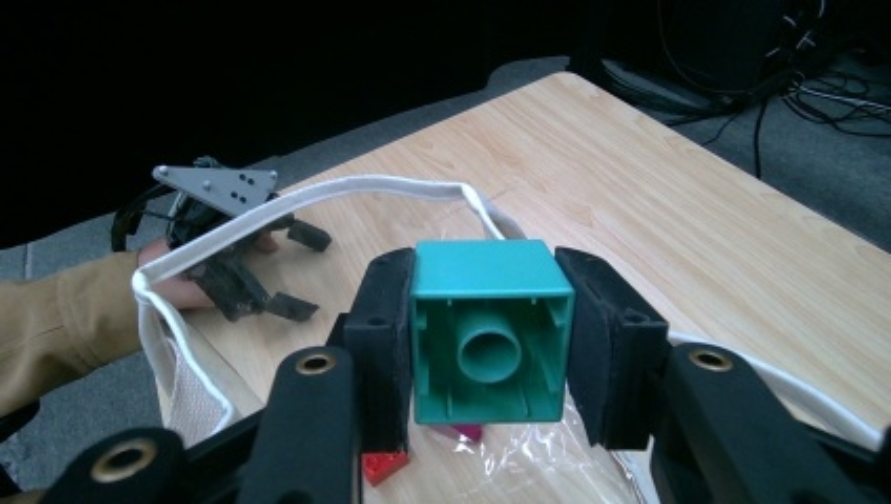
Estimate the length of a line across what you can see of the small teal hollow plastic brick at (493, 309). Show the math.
True span ≈ 4.1 cm
Opposite edges: (493, 240), (493, 421)
Apparent span = 421 - 240 = 181 px
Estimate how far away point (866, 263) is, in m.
0.393
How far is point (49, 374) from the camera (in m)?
0.373
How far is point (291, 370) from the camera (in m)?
0.066
